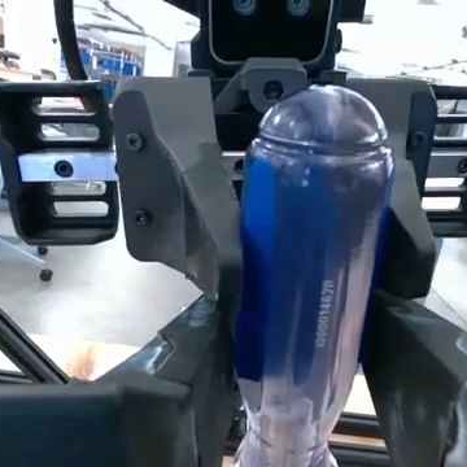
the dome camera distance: 7.2 centimeters
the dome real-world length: 2.1 centimeters
